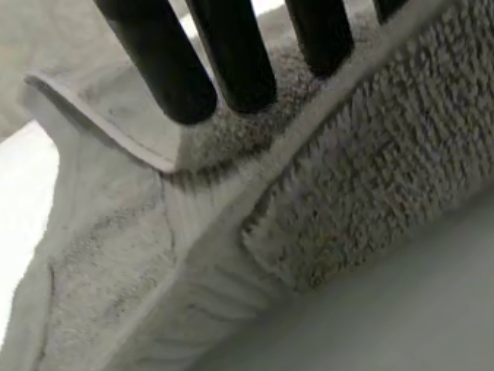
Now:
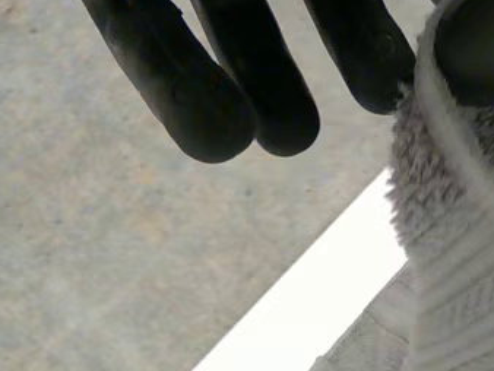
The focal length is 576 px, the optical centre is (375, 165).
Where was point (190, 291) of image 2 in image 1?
out of view
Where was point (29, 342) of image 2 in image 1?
out of view
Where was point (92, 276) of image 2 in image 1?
out of view
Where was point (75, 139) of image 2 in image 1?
out of view
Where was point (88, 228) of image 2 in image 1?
out of view
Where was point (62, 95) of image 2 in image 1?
out of view
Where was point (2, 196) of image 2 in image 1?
out of view
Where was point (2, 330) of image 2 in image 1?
out of view
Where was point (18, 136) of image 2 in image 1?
out of view
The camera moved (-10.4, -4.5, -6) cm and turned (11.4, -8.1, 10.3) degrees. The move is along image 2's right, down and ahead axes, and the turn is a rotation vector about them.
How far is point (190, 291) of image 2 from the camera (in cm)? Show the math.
In image 1: out of view, so can't triangulate
Estimated depth ≈ 65.1 cm
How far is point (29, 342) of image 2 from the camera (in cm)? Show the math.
In image 1: out of view, so can't triangulate
Estimated depth ≈ 59.4 cm
